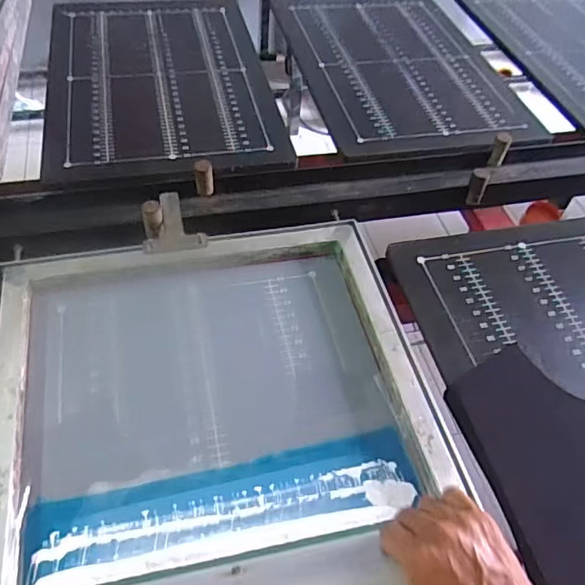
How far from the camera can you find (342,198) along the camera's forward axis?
2.651 feet

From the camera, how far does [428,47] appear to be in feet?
3.493

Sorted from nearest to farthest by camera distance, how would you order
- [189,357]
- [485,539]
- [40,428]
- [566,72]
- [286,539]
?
[485,539], [286,539], [40,428], [189,357], [566,72]

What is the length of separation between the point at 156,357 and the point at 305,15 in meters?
0.856

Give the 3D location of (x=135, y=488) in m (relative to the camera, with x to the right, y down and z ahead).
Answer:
(-0.155, 0.192, 0.526)

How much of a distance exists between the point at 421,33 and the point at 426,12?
0.405ft

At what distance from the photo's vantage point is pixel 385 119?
93.6 cm

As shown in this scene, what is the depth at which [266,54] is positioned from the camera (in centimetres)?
229.3

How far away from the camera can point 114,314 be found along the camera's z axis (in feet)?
2.113

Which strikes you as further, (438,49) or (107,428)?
(438,49)

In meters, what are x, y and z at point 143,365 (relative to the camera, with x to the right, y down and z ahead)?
(-0.170, 0.084, 0.610)

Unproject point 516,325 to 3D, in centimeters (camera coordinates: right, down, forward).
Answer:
(29.1, 4.4, 70.1)

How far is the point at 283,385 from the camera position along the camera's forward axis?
60.6 cm

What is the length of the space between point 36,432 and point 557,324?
63.0cm

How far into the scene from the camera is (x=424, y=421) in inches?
22.26

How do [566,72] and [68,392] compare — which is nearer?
[68,392]

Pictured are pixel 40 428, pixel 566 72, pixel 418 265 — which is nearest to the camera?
pixel 40 428

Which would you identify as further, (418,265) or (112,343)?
(418,265)

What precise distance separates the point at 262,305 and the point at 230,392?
0.124 meters

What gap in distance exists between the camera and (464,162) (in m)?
0.857

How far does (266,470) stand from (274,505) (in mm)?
35

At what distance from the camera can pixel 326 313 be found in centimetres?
67.8

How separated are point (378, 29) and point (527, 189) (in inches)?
19.12
